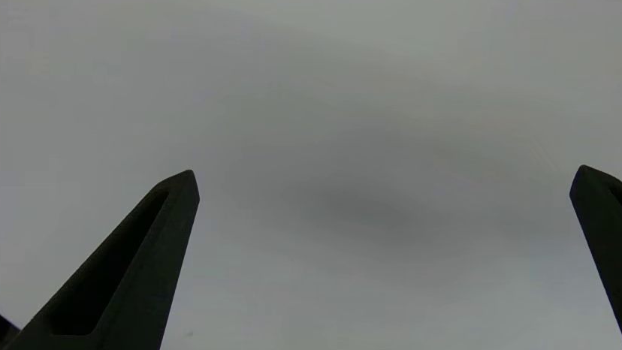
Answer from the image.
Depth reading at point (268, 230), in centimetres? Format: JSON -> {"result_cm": 33.4}
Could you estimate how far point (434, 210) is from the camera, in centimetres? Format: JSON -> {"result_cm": 32.9}
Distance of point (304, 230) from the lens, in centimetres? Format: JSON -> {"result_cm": 33.4}
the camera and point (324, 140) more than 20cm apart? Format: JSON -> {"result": true}
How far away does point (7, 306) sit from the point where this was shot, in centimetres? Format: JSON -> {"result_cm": 35.1}
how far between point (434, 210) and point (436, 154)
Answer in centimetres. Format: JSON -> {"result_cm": 4.0}
